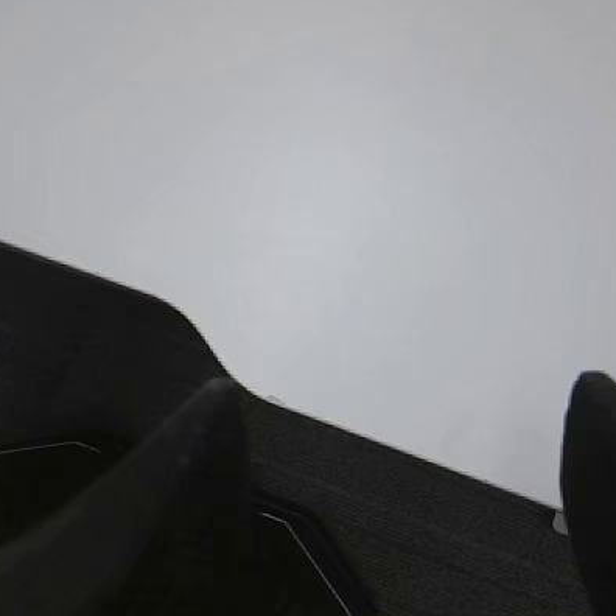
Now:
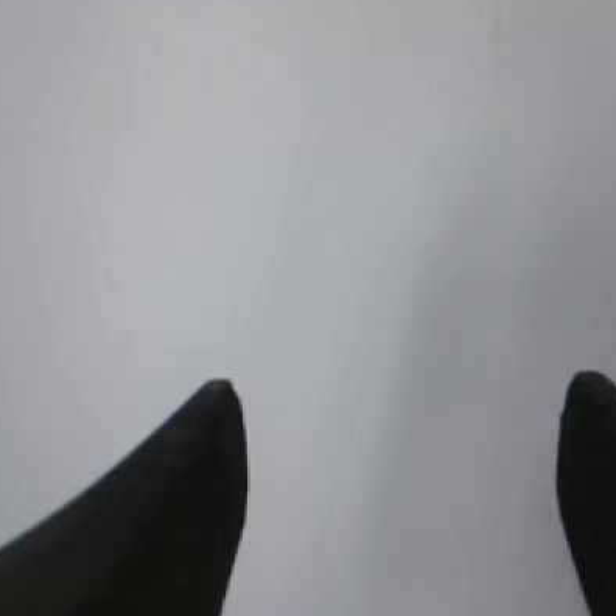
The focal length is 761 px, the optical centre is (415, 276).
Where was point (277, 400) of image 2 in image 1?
[365, 184]
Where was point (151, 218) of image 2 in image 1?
[305, 47]
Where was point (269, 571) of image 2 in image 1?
[330, 317]
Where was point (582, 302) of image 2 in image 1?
out of view
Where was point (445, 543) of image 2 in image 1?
[480, 321]
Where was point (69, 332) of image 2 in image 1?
[227, 111]
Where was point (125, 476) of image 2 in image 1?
on the gripper
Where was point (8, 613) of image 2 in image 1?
on the gripper
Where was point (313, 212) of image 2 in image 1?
[419, 59]
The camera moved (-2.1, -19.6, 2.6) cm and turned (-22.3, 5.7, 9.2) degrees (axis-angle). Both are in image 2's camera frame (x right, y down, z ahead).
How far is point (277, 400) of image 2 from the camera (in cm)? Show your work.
Match in image 1: (365, 184)
Lens distortion: small
Corrected for the turn = (365, 184) rotated by (22.3, -5.7, -9.2) degrees = (233, -134)
Parallax in y = -134 - 400 = -534 px
Pixels from centre = -134 - 276 = -410 px
Depth = (focal length * move down - pixels from centre * move ahead) / parallax = (761 * (-19.6) - (-410) * 2.6) / (-534) = (-14915.6 - (-1066)) / (-534) = -13849.6 / (-534) = 25.9 cm
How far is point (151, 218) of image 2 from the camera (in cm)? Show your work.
Match in image 1: (305, 47)
Lens distortion: small
Corrected for the turn = (305, 47) rotated by (22.3, -5.7, -9.2) degrees = (118, -316)
Parallax in y = -316 - 218 = -534 px
Pixels from centre = -316 - 276 = -592 px
Depth = (focal length * move down - pixels from centre * move ahead) / parallax = (761 * (-19.6) - (-592) * 2.6) / (-534) = (-14915.6 - (-1539.2)) / (-534) = -13376.4 / (-534) = 25.0 cm
